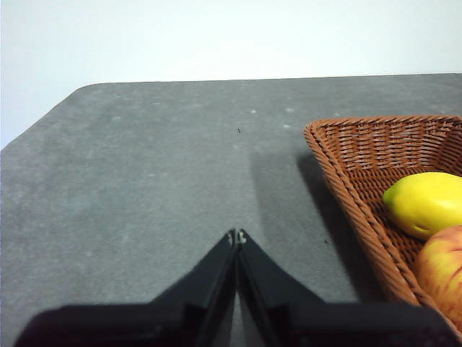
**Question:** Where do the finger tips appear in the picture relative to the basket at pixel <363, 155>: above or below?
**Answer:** below

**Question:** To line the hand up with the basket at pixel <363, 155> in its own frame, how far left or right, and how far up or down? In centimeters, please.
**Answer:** right: 15.2cm, down: 4.5cm

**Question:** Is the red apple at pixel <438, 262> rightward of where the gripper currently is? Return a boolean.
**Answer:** true

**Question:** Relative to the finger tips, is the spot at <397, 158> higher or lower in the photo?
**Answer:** higher

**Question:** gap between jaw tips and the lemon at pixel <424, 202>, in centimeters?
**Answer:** about 20.0cm

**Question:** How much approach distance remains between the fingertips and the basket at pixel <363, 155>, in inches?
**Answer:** about 10.4in

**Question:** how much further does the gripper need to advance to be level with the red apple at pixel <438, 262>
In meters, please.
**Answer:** about 0.043m

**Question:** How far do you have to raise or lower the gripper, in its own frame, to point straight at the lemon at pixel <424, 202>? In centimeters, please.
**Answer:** down: 4.2cm

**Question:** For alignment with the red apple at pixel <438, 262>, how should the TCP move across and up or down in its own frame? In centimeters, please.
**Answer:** right: 11.5cm, down: 4.1cm

